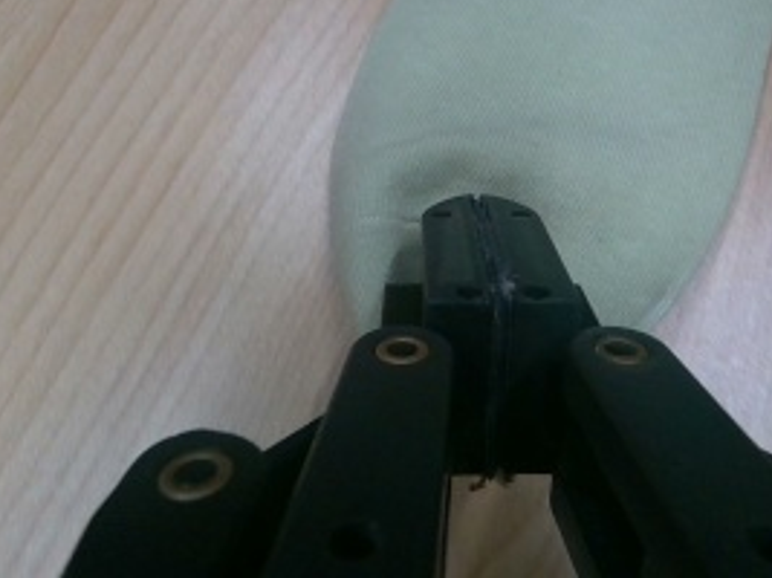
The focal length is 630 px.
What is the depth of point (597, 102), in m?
0.106
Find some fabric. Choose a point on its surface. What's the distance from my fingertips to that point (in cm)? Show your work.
Where the fingertips would meet: at (473, 267), depth ≈ 11.2 cm
Fabric: at (562, 73), depth ≈ 11.0 cm
Forward = object depth - fingertip depth = 11.0 - 11.2 = -0.2 cm
Right of the fingertips ≈ 1.6 cm
Down from the fingertips ≈ -3.4 cm
Straight-line distance = √(forward² + right² + down²) = √((-0.2)² + 1.6² + (-3.4)²) = 3.8 cm
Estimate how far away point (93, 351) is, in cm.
11.3
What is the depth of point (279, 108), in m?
0.131
